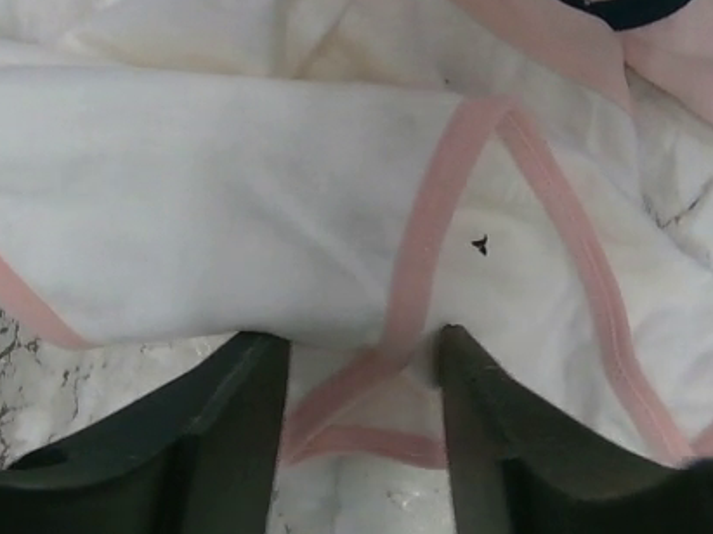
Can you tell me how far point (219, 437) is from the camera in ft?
0.275

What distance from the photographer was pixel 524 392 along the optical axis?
0.326 feet

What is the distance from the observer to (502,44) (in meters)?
0.152

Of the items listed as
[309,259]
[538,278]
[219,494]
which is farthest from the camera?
[538,278]

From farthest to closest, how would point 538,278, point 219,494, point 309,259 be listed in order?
point 538,278 > point 309,259 > point 219,494

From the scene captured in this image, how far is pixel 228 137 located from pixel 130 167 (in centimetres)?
1.9

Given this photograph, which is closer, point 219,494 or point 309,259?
point 219,494

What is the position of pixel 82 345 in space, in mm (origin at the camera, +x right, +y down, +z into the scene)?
(-57, 16, 143)

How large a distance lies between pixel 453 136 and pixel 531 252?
0.037 m

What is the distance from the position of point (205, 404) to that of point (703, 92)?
0.456 ft

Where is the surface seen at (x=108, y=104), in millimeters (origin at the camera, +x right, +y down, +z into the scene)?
(-46, -30, 126)

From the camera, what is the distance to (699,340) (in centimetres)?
16.1

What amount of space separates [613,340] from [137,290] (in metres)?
0.107

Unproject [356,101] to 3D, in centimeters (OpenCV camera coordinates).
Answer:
(0.0, -3.1, 12.8)

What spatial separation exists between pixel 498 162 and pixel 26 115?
3.63 inches

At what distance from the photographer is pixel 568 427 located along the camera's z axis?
8.8cm

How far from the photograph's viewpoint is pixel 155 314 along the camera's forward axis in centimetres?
13.3

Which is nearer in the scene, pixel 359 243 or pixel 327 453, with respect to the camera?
pixel 359 243

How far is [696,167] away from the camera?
0.174 meters

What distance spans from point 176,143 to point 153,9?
2.9 centimetres

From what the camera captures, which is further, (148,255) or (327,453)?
(327,453)

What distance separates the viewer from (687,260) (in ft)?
0.527

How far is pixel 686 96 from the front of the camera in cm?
16.3
